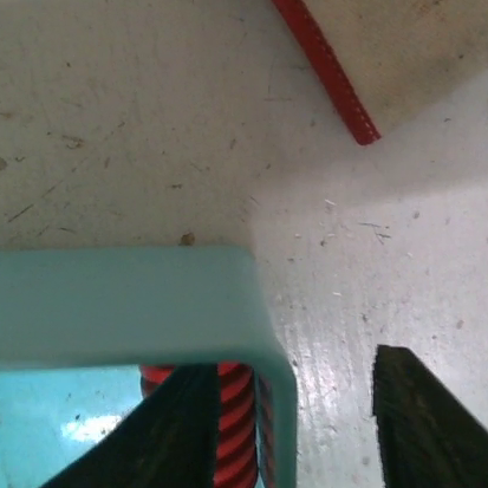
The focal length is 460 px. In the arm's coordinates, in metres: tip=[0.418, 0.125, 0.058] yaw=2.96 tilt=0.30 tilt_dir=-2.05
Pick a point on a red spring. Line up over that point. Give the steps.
Red spring: at (234, 430)
Spot straight below the gripper: (277, 302)
Gap right in the image ≈ -0.013 m
Gap up in the image ≈ -0.020 m
Image right, in the arm's axes = (cos(yaw), sin(yaw)) = (cos(2.96), sin(2.96)) = (-0.984, 0.181)
Image up, in the arm's axes = (-sin(yaw), cos(yaw)) = (-0.181, -0.984)
Move = gap right * image right + gap up * image up = -0.013 * (-0.984, 0.181) + (-0.020) * (-0.181, -0.984) = (0.016, 0.017) m
Goal = tip + move = (0.418, 0.125) + (0.016, 0.017) = (0.434, 0.142) m
Distance to move = sqrt(0.016^2 + 0.017^2) = 0.023 m
Lined up already (within 0.02 m)? 0.023 >= 0.02, so no
